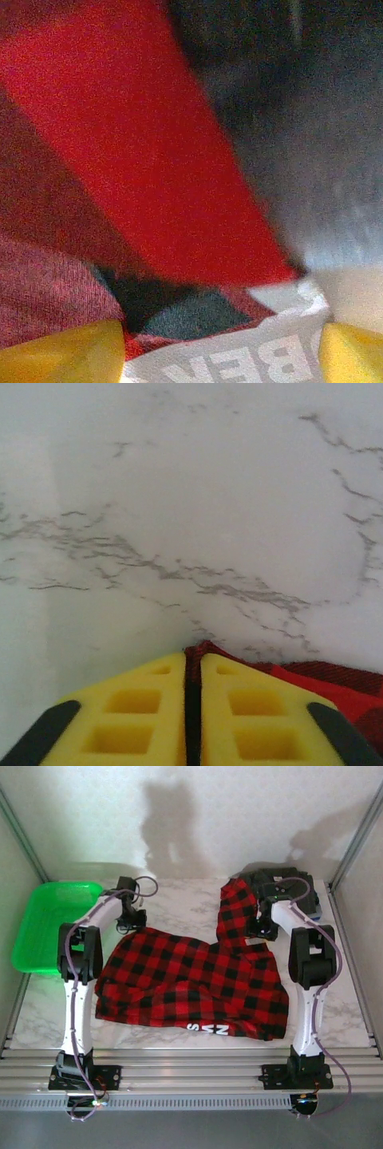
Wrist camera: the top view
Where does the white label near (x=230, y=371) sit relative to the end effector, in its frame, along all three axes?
right 0.2 cm, down 1.3 cm, back 0.0 cm

